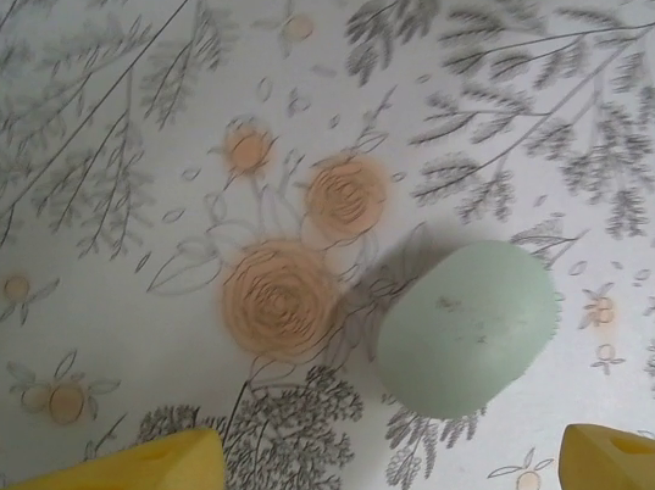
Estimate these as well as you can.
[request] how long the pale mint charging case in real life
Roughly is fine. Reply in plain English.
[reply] Roughly 0.06 m.
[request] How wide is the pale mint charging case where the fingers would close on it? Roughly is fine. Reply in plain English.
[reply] roughly 0.04 m
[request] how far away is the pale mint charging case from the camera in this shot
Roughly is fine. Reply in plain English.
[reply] Its depth is about 0.14 m.
